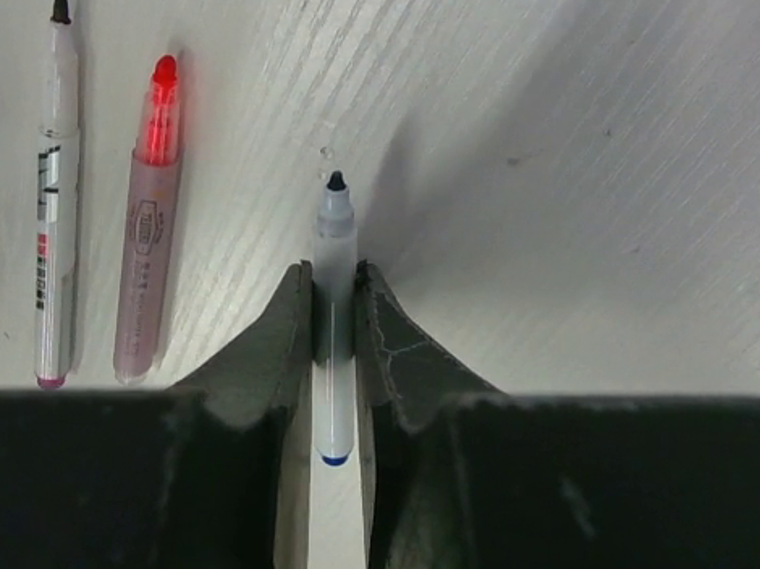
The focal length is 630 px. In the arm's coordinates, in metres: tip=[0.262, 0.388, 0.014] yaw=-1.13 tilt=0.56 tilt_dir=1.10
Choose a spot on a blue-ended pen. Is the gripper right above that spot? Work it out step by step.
Blue-ended pen: pixel (335, 256)
Where the gripper would land: (341, 265)
Offset right in the image: about 0.007 m
Offset up in the image: about 0.017 m
Image right, in the arm's axes = (cos(yaw), sin(yaw)) = (cos(-1.13), sin(-1.13)) = (0.427, -0.904)
Image up, in the arm's axes = (-sin(yaw), cos(yaw)) = (0.904, 0.427)
Move = offset right * image right + offset up * image up = 0.007 * (0.427, -0.904) + 0.017 * (0.904, 0.427) = (0.018, 0.001) m
Target = tip + move = (0.262, 0.388) + (0.018, 0.001) = (0.280, 0.389) m
Distance to move = sqrt(0.018^2 + 0.001^2) = 0.018 m
Lined up (within 0.02 m)? 0.018 < 0.02, so yes
